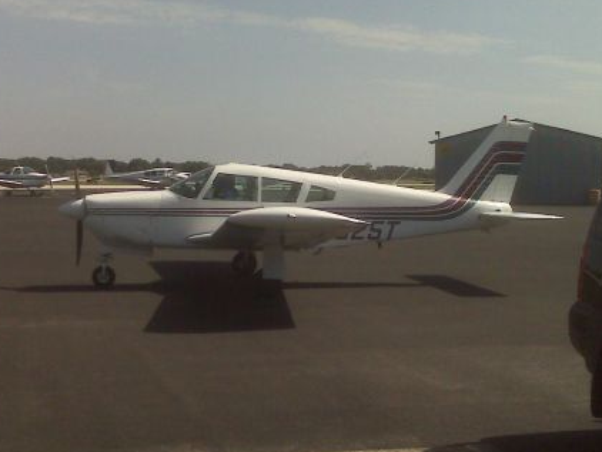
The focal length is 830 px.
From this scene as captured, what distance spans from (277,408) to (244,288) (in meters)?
6.63

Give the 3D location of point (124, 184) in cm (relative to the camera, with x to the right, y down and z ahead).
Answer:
(-1355, -317, 6361)

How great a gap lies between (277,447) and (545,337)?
4.86 metres

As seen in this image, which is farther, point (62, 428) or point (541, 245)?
point (541, 245)

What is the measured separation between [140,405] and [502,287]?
8344 millimetres

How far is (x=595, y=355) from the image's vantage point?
5.23 metres

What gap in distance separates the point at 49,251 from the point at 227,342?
425 inches

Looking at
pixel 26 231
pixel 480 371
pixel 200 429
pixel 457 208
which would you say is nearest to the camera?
pixel 200 429

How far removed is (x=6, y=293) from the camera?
12.4m

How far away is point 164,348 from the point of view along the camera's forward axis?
8569 mm

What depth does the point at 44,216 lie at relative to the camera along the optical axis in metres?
31.7

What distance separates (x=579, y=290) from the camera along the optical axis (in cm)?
559

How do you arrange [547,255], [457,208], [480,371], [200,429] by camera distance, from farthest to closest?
1. [547,255]
2. [457,208]
3. [480,371]
4. [200,429]

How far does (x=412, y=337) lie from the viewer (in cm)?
930

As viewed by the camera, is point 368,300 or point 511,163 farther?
point 511,163

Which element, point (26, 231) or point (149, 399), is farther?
point (26, 231)

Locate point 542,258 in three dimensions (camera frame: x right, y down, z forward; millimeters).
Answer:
(5195, 707, 17793)

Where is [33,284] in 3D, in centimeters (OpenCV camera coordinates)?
(-432, 95, 1334)

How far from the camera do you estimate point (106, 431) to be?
578 cm

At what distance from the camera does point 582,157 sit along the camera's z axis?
46.0 m

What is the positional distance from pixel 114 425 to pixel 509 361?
13.1 ft

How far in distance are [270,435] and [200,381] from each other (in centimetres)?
164

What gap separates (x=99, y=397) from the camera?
262 inches
